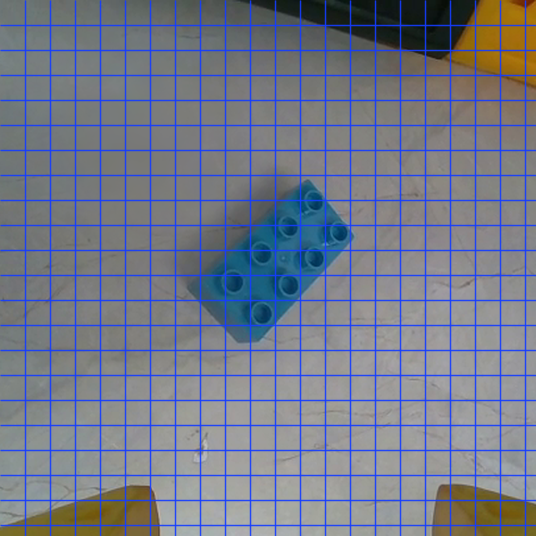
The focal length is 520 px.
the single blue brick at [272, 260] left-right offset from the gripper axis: Left 0.7 cm.
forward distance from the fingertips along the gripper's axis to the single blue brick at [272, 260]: 12.2 cm.
